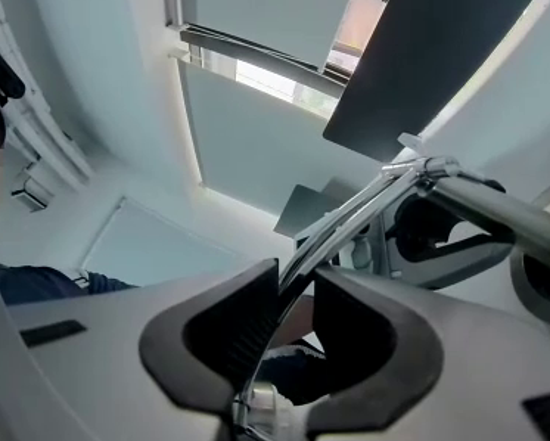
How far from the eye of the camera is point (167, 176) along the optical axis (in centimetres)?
172.5

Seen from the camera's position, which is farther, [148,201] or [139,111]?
[148,201]

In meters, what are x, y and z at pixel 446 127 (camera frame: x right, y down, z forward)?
(0.413, -0.203, 0.411)

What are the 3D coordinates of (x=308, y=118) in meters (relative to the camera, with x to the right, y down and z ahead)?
(0.135, -0.412, 0.835)

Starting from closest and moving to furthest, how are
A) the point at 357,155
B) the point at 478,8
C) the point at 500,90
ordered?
the point at 478,8 < the point at 500,90 < the point at 357,155

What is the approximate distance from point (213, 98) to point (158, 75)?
0.897ft

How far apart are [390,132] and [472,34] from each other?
0.319 metres

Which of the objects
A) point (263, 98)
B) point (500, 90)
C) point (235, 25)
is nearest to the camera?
point (500, 90)

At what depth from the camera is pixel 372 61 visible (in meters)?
0.361

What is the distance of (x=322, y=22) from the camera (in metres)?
0.509

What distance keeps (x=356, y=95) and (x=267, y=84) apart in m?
0.511

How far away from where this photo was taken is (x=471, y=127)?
13.14 inches

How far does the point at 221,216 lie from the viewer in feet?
6.582

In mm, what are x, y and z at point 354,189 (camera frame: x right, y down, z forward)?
(437, -159, 1174)

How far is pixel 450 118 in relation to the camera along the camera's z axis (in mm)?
394

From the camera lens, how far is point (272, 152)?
1.150m

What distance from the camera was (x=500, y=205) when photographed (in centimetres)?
9.7

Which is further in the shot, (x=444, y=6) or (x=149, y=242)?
(x=149, y=242)

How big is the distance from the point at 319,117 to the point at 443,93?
0.515m

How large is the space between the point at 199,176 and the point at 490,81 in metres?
1.923

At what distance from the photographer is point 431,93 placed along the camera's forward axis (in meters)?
0.372

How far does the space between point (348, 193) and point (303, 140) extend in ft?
1.494

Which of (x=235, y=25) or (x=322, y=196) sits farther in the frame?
(x=322, y=196)
